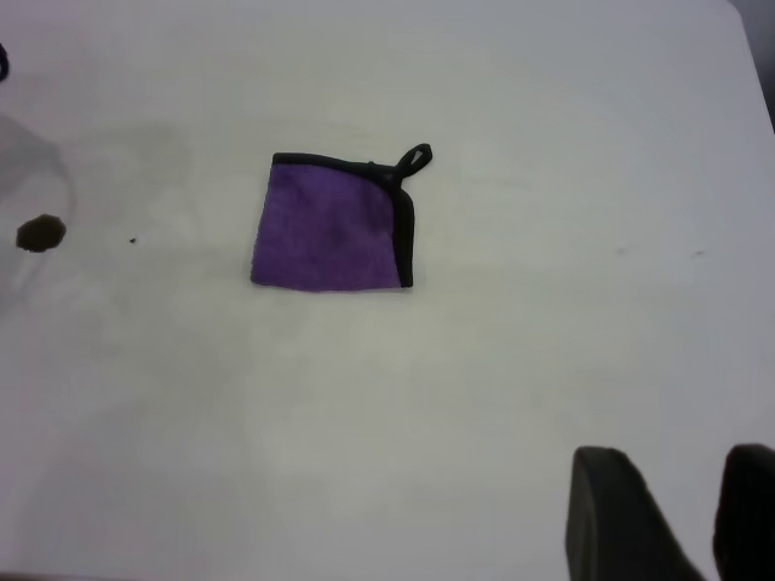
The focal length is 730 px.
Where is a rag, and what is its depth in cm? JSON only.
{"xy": [329, 228], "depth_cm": 55.2}
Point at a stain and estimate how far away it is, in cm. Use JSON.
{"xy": [42, 233], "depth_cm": 56.2}
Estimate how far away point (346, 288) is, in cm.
53.9
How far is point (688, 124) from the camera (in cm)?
63.2
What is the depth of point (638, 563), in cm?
8.9
